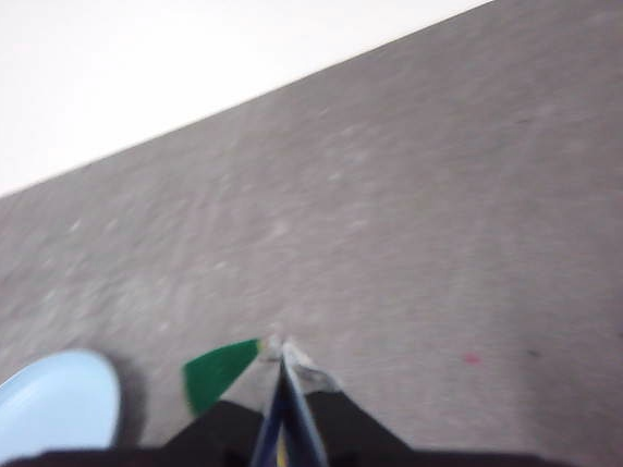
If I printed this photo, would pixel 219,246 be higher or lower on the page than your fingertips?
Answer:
higher
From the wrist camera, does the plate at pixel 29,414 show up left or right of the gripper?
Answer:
left
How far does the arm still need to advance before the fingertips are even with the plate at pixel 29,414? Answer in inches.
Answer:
10.7 in
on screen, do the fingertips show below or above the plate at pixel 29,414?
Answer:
above
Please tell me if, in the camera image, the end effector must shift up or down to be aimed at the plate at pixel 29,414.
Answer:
down
